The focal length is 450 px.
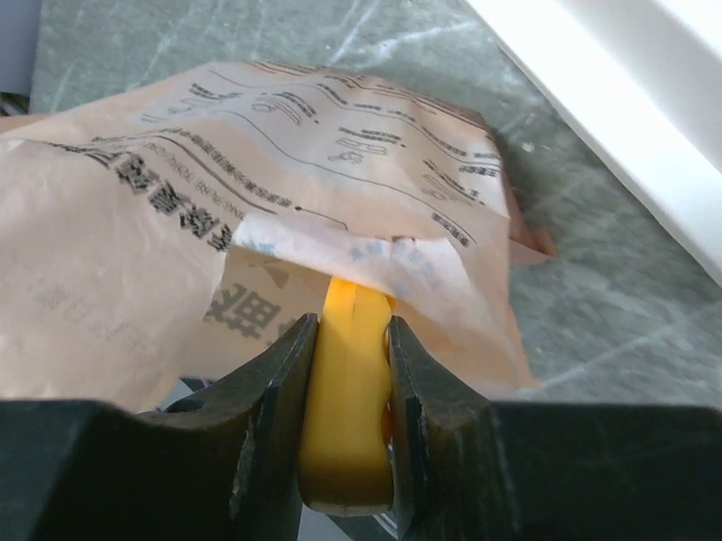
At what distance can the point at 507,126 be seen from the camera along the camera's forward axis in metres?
0.283

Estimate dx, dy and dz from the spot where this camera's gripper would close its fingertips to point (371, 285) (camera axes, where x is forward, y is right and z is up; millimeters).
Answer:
(-5, 6, 13)

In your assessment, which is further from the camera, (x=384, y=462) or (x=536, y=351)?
(x=536, y=351)

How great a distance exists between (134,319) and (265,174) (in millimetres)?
67

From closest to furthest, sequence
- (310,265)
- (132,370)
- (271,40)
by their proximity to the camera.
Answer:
(132,370) < (310,265) < (271,40)

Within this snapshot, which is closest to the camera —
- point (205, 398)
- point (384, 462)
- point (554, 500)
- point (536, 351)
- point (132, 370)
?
point (554, 500)

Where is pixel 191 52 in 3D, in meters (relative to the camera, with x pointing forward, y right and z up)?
(0.388, -0.157, 0.191)

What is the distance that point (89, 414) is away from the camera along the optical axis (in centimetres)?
3.3

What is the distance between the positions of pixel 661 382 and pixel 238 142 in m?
0.280

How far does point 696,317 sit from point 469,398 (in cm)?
24.9

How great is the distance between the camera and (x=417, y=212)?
0.170 m

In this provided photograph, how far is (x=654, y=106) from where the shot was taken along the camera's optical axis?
15.5cm

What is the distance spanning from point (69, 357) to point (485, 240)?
0.490 feet

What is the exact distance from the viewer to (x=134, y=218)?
0.137 m

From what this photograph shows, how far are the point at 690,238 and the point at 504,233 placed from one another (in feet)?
0.224

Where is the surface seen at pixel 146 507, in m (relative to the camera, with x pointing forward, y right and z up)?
(0.041, -0.021, -0.023)

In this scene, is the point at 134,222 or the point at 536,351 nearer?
the point at 134,222

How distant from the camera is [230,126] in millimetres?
168

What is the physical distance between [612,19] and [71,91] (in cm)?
53.3

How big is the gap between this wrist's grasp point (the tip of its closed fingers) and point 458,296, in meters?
0.038

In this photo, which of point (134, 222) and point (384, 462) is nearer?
point (384, 462)

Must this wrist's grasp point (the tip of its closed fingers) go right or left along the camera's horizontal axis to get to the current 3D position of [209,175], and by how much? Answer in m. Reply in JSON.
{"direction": "left", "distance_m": 0.049}

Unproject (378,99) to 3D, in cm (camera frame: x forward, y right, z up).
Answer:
(22.2, 0.5, 8.5)

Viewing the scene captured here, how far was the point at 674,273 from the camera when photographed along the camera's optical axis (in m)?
0.258

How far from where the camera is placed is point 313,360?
4.78 inches

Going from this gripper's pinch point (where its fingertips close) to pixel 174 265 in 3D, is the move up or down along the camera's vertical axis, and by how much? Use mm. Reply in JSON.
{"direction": "up", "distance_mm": 19}

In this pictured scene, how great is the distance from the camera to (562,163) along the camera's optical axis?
0.894 ft
